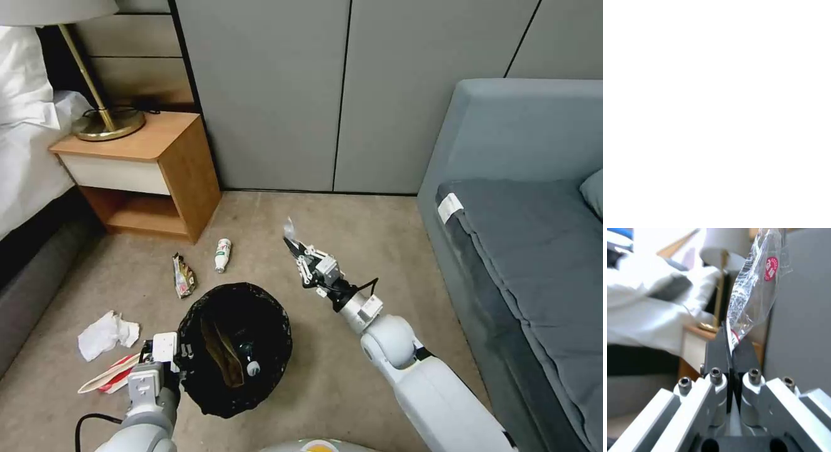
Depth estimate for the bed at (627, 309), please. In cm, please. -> 73.0 cm
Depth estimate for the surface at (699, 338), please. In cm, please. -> 78.2 cm
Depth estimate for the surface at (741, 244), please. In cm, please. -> 79.8 cm
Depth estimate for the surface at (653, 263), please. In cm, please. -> 86.9 cm
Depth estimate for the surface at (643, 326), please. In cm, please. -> 78.1 cm
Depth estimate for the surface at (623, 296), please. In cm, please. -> 70.1 cm
